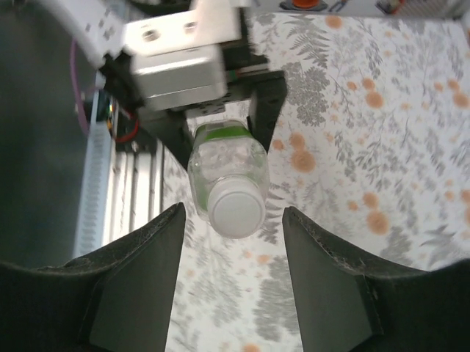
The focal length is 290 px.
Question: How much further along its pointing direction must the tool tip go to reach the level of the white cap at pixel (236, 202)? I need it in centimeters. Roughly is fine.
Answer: 1

